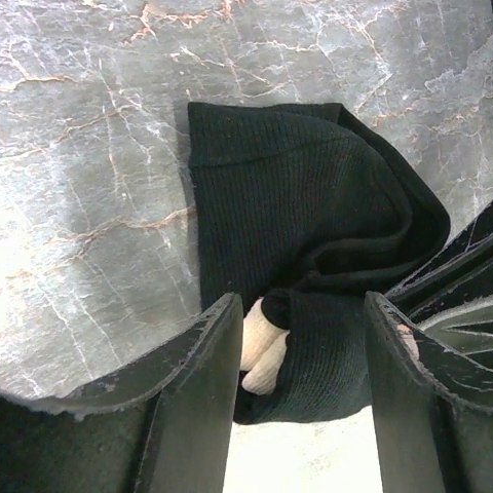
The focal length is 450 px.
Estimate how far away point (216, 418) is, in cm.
10.1
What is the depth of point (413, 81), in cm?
21.0
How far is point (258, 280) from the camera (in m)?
0.172
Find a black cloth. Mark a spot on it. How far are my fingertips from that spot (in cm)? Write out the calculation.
Where the fingertips would meet: at (301, 303), depth ≈ 14.9 cm
Black cloth: at (324, 220), depth ≈ 18.0 cm
Ahead = object depth - fingertip depth = 18.0 - 14.9 = 3.1 cm
Right of the fingertips ≈ 0.9 cm
Down from the fingertips ≈ -3.0 cm
Straight-line distance = sqrt(ahead^2 + right^2 + down^2) = sqrt(3.1^2 + 0.9^2 + (-3.0)^2) = 4.4 cm
